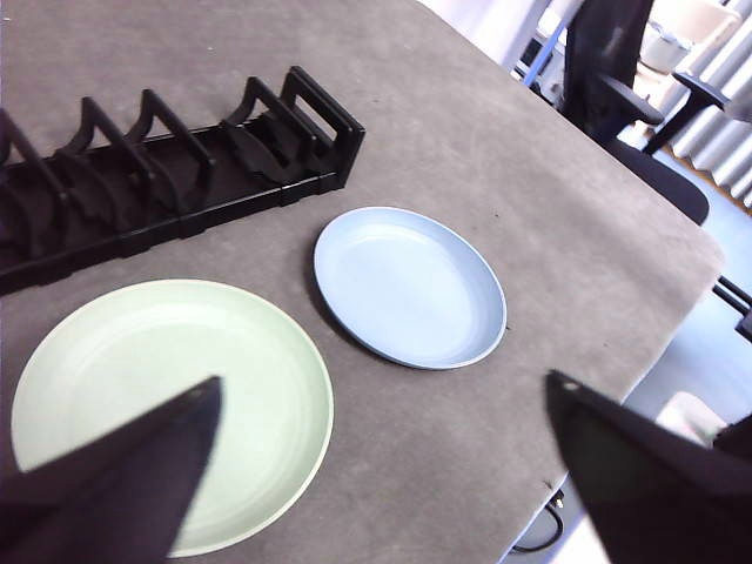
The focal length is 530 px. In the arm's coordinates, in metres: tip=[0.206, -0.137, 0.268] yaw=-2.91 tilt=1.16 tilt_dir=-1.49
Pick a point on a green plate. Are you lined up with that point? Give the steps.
Green plate: at (176, 341)
Going straight down, the gripper lands: below the picture
Gap right in the picture ~ -0.083 m
Gap up in the picture ~ 0.179 m
Picture right, in the arm's axes = (cos(yaw), sin(yaw)) = (cos(-2.91), sin(-2.91)) = (-0.973, -0.230)
Picture up, in the arm's axes = (-sin(yaw), cos(yaw)) = (0.230, -0.973)
Move = gap right * picture right + gap up * picture up = -0.083 * (-0.973, -0.230) + 0.179 * (0.230, -0.973) = (0.122, -0.155) m
New position = tip + move = (0.206, -0.137) + (0.122, -0.155) = (0.328, -0.292) m
Distance to move = sqrt(0.122**2 + (-0.155)**2) = 0.197 m
Lined up (within 0.02 m)? 0.197 >= 0.02, so no
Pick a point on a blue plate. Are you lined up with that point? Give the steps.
Blue plate: at (410, 286)
Going straight down, the gripper lands: below the picture
Gap right in the picture ~ 0.111 m
Gap up in the picture ~ 0.303 m
Picture right, in the arm's axes = (cos(yaw), sin(yaw)) = (cos(-2.91), sin(-2.91)) = (-0.973, -0.230)
Picture up, in the arm's axes = (-sin(yaw), cos(yaw)) = (0.230, -0.973)
Move = gap right * picture right + gap up * picture up = 0.111 * (-0.973, -0.230) + 0.303 * (0.230, -0.973) = (-0.038, -0.320) m
New position = tip + move = (0.206, -0.137) + (-0.038, -0.320) = (0.168, -0.457) m
Distance to move = sqrt((-0.038)**2 + (-0.320)**2) = 0.322 m
Lined up (within 0.02 m)? 0.322 >= 0.02, so no
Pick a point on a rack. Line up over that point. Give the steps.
Rack: at (165, 170)
Going straight down, the gripper lands: below the picture
Gap right in the picture ~ -0.138 m
Gap up in the picture ~ 0.340 m
Picture right, in the arm's axes = (cos(yaw), sin(yaw)) = (cos(-2.91), sin(-2.91)) = (-0.973, -0.230)
Picture up, in the arm's axes = (-sin(yaw), cos(yaw)) = (0.230, -0.973)
Move = gap right * picture right + gap up * picture up = -0.138 * (-0.973, -0.230) + 0.340 * (0.230, -0.973) = (0.212, -0.299) m
New position = tip + move = (0.206, -0.137) + (0.212, -0.299) = (0.418, -0.436) m
Distance to move = sqrt(0.212**2 + (-0.299)**2) = 0.367 m
Lined up to begin with (within 0.02 m)? 0.367 >= 0.02, so no
